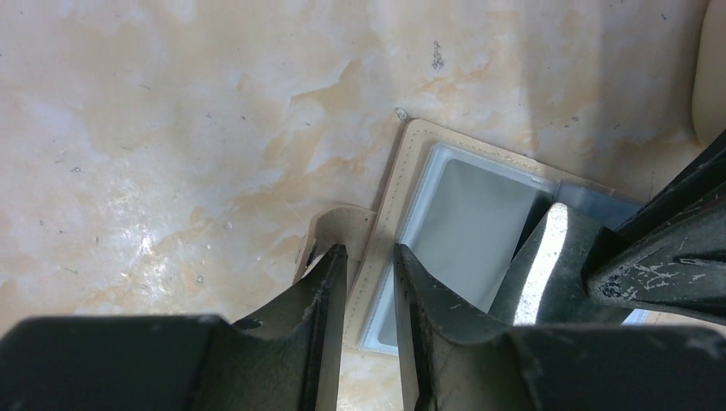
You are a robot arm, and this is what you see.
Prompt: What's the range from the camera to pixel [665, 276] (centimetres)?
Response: 12.6 cm

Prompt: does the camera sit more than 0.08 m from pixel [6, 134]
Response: yes

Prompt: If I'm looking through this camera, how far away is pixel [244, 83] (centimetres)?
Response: 13.2 cm

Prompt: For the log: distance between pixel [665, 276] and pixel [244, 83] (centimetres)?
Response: 16.2 cm

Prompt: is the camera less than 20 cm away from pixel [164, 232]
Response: yes

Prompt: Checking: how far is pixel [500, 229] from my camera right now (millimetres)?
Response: 162 mm

